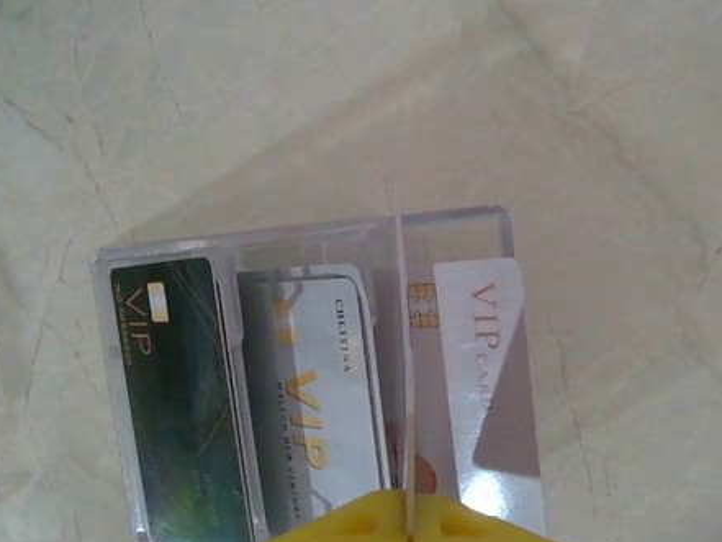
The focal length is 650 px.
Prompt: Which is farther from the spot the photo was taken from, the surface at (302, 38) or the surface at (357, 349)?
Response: the surface at (302, 38)

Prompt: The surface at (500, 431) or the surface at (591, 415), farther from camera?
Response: the surface at (591, 415)

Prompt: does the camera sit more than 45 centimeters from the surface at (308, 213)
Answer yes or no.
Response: no

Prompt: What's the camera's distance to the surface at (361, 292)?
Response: 15.2 centimeters

